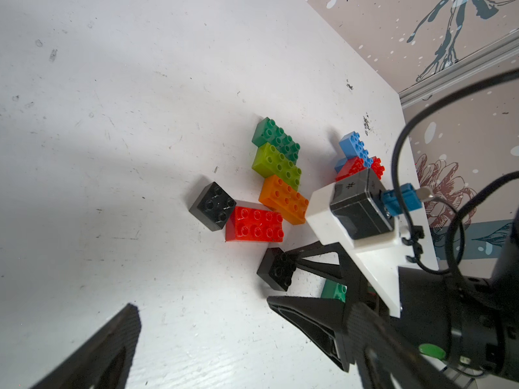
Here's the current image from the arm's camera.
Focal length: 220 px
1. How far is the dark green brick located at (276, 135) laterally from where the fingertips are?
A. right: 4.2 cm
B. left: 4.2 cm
A.
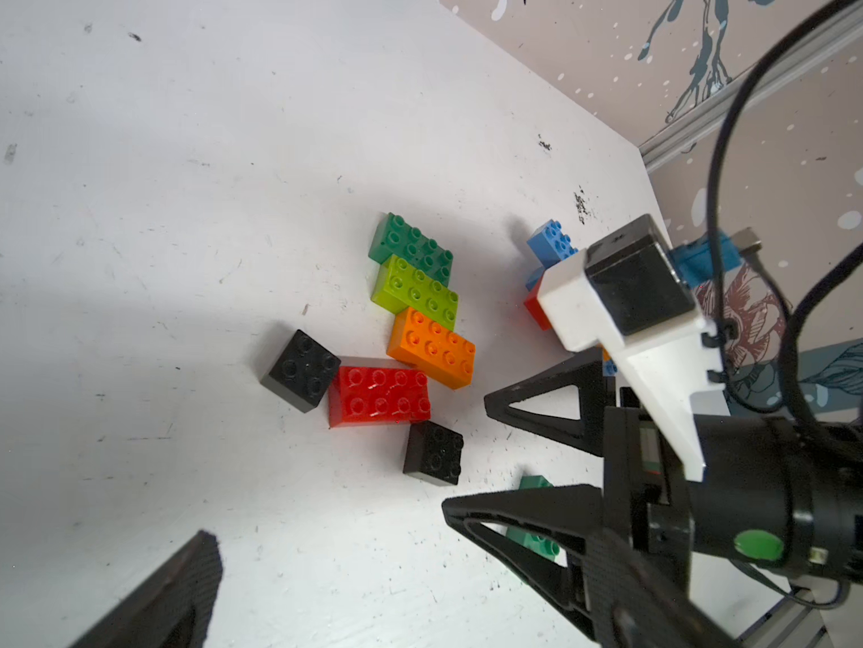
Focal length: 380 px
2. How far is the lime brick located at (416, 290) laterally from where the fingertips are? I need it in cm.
Right: 1.1 cm.
